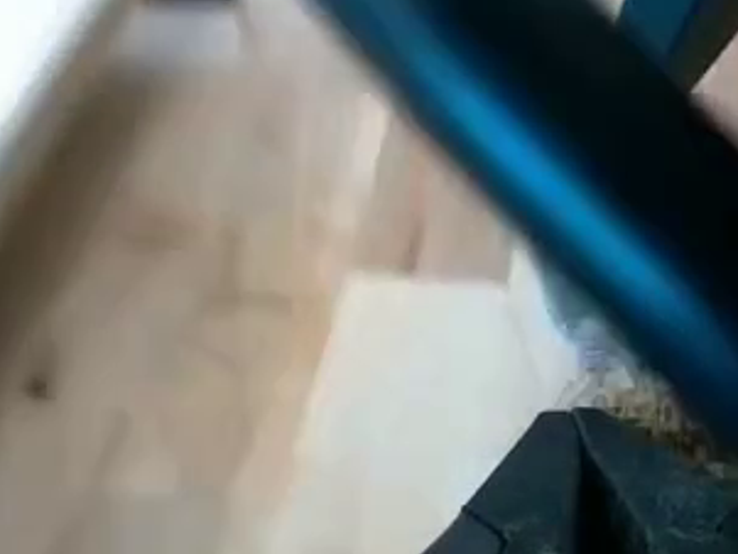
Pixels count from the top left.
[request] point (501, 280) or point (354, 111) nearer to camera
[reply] point (501, 280)
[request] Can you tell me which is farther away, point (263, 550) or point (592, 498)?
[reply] point (263, 550)
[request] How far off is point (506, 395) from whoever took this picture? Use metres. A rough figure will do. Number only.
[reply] 0.19
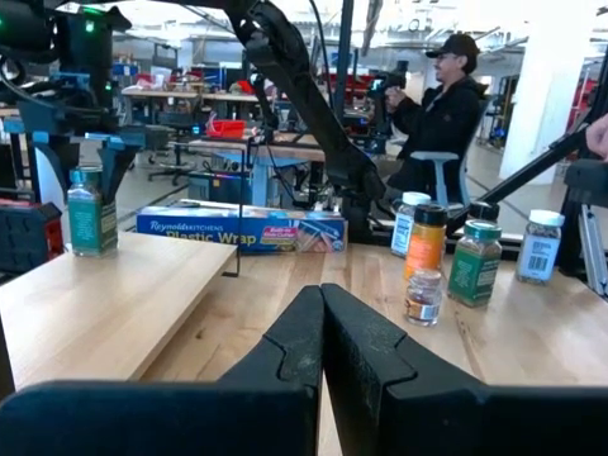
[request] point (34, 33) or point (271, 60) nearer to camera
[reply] point (34, 33)
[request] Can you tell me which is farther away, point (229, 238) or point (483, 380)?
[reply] point (229, 238)
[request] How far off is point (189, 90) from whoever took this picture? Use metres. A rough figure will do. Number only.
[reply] 3.76
